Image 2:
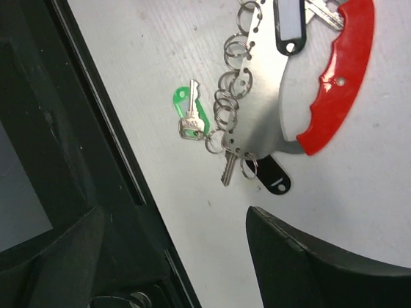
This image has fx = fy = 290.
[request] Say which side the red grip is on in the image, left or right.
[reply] right
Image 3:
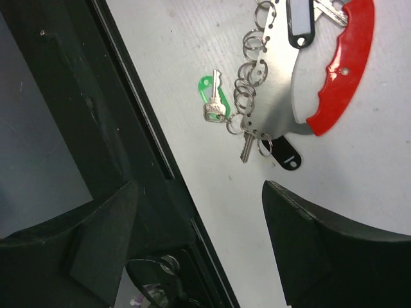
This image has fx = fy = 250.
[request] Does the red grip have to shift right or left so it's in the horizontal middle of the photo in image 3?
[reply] left
